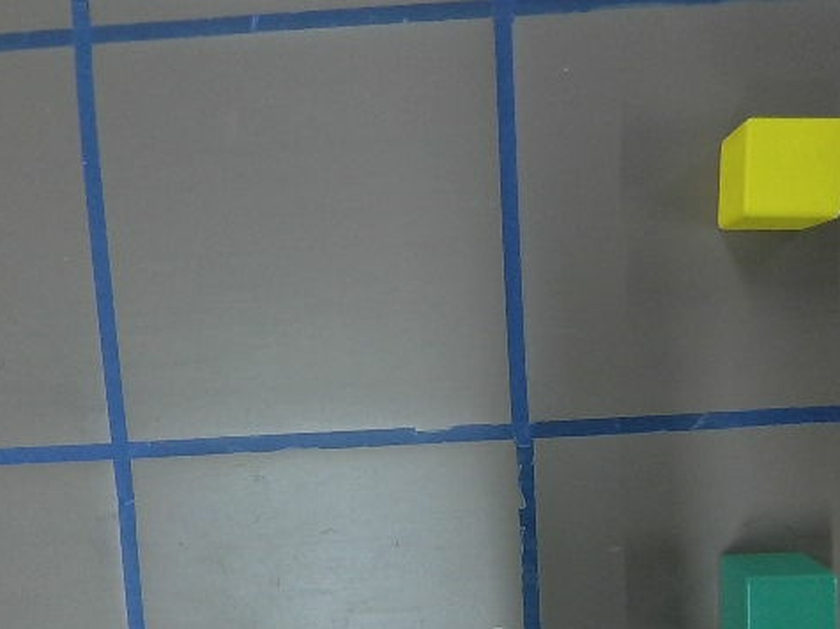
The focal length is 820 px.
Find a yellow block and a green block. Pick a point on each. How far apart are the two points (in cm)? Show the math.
Yellow block: pixel (782, 172), depth ≈ 41.7 cm
Green block: pixel (780, 608), depth ≈ 43.7 cm
Difference across the image ≈ 22.7 cm
Depth difference = 43.7 − 41.7 = 2.0 cm
Total distance = √(difference across the image² + depth difference²) = √(22.7² + 2.0²) = 22.8 cm
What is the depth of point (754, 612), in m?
0.437
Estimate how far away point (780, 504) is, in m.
0.482
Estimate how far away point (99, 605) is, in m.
0.498
